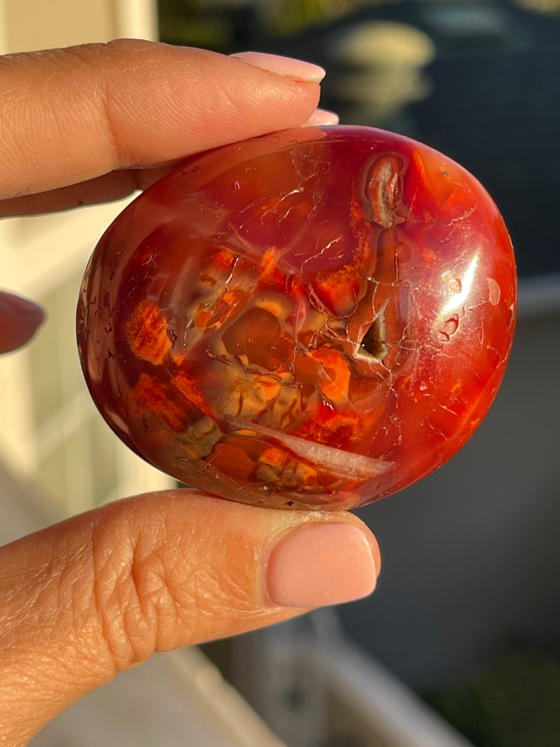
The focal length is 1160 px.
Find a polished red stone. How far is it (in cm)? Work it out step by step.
Pixel: (302, 318)
Edges: (83, 366), (514, 270)
Span in pixels = sqrt((514 - 83)**2 + (366 - 270)**2) = 442 px
Physical span ~ 5.9 cm
Depth = focal length * physical span / span in pixels = 1160 * 5.9 / 442 = 15.5 cm
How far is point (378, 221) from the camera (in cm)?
15.3
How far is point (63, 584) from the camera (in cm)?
17.0
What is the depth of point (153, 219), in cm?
15.9
